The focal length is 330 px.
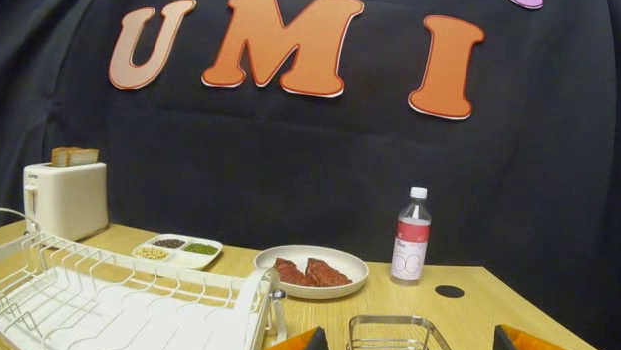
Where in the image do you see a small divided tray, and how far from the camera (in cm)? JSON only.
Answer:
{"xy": [177, 250], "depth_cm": 57.6}

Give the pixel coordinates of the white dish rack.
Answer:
(101, 311)

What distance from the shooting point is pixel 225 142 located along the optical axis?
745 millimetres

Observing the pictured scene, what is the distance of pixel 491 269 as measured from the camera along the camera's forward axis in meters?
0.672

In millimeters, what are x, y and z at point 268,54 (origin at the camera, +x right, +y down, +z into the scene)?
(-115, -323, 727)

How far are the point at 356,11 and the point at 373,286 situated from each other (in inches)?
27.62

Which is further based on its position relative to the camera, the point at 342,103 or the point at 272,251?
the point at 342,103

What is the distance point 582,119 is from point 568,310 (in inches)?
24.17

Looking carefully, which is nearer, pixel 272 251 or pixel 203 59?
pixel 272 251

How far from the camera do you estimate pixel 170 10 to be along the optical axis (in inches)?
29.70

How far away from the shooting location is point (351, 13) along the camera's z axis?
2.305 feet

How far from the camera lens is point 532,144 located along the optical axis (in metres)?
0.653

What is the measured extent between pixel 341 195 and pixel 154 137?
1.665ft

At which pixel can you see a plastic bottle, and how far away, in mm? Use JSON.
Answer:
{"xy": [411, 236], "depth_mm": 535}

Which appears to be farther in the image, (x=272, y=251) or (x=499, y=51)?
(x=499, y=51)

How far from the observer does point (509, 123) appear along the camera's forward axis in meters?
0.666

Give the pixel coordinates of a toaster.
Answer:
[65, 198]

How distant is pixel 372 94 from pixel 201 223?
523 millimetres

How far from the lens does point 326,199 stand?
72.1 centimetres

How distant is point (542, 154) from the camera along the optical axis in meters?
0.646

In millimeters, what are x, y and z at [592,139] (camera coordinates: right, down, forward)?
(701, -128, 601)
